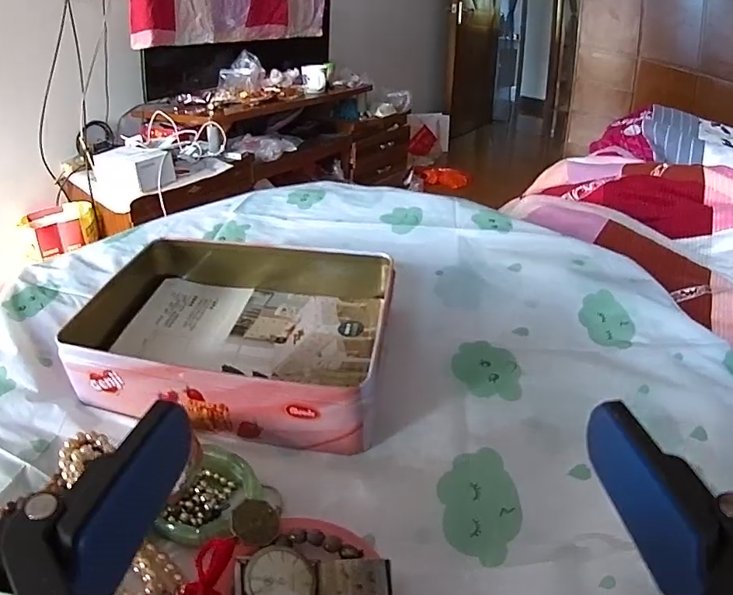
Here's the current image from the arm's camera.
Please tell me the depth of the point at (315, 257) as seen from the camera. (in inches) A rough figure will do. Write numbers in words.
Fourteen inches

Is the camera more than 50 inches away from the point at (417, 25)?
Yes

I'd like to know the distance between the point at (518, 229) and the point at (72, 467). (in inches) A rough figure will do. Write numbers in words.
Eighteen inches

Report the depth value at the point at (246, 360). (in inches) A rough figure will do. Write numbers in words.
Twelve inches

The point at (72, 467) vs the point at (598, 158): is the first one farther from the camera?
No

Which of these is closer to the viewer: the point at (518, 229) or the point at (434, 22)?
The point at (518, 229)

